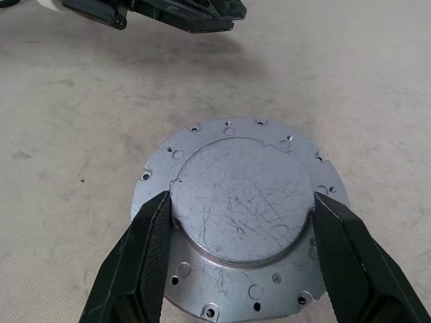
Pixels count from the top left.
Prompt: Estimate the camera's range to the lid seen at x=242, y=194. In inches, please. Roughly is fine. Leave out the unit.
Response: 4

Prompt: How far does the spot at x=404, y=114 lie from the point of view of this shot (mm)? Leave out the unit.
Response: 194

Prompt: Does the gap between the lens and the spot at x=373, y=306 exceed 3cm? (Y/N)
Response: Y

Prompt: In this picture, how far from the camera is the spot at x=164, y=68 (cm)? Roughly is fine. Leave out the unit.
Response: 21

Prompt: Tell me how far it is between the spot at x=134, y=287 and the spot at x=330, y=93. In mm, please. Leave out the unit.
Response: 197

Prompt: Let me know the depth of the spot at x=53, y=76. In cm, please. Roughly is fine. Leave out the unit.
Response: 20

